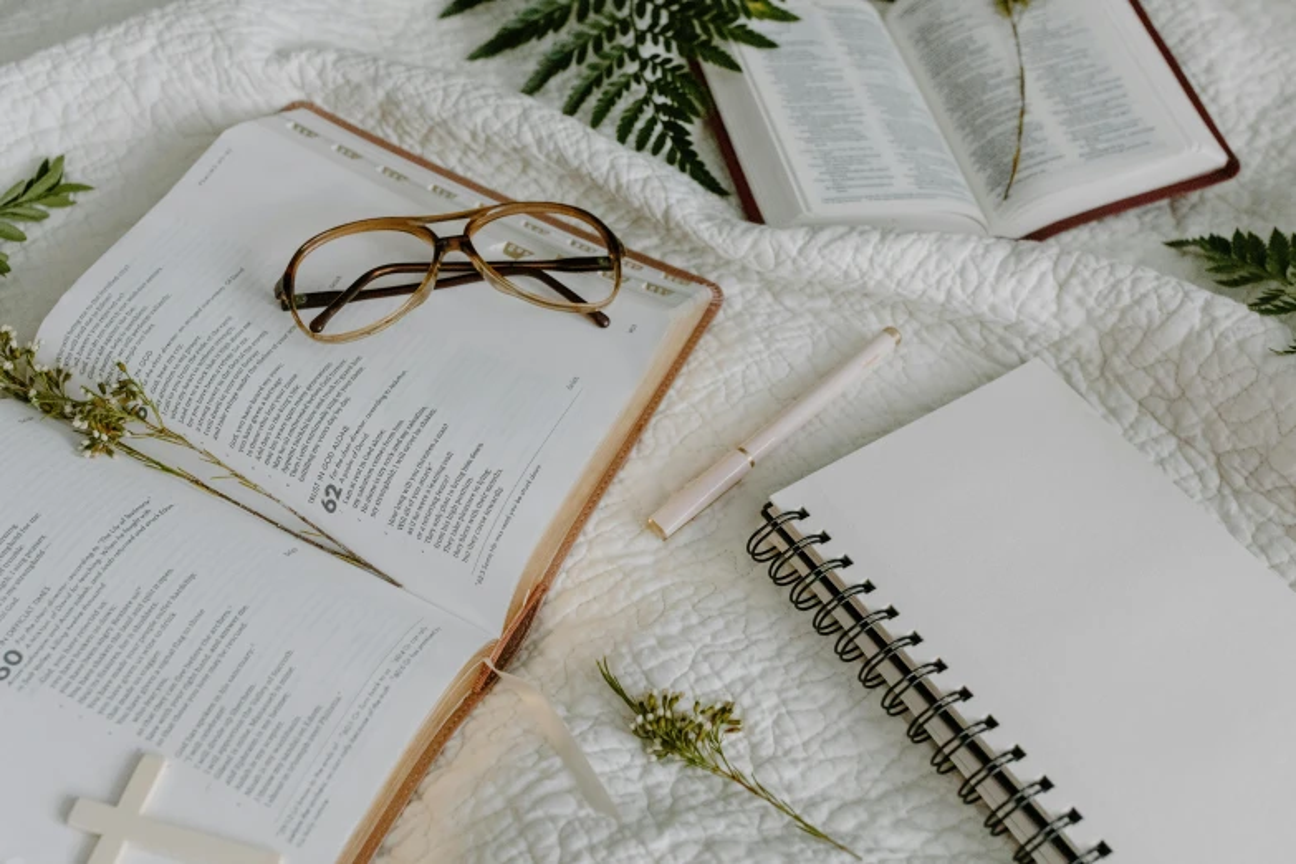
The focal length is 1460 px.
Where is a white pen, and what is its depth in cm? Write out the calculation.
Location: (768, 441)
Edge pixels: (652, 530), (897, 331)
Apparent size = sqrt((897 - 652)^2 + (530 - 331)^2) = 316 px
Actual size ≈ 12.3 cm
Distance from the camera = focal length * actual size / apparent size = 1460 * 12.3 / 316 = 56.8 cm
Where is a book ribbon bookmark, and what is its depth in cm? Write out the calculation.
Location: (560, 742)
Edge pixels: (489, 657), (619, 821)
Apparent size = sqrt((619 - 489)^2 + (821 - 657)^2) = 209 px
Actual size ≈ 7.4 cm
Distance from the camera = focal length * actual size / apparent size = 1460 * 7.4 / 209 = 51.7 cm
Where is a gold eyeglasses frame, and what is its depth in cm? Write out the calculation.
Location: (457, 268)
Edge pixels: (275, 288), (623, 249)
Apparent size = sqrt((623 - 275)^2 + (288 - 249)^2) = 350 px
Actual size ≈ 13.7 cm
Distance from the camera = focal length * actual size / apparent size = 1460 * 13.7 / 350 = 57.1 cm
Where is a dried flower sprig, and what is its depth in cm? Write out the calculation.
Location: (700, 744)
Edge pixels: (598, 664), (856, 856)
Apparent size = sqrt((856 - 598)^2 + (856 - 664)^2) = 322 px
Actual size ≈ 11.2 cm
Distance from the camera = focal length * actual size / apparent size = 1460 * 11.2 / 322 = 50.8 cm
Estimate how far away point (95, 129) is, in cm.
63.4
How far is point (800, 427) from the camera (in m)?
0.583
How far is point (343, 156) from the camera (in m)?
0.610
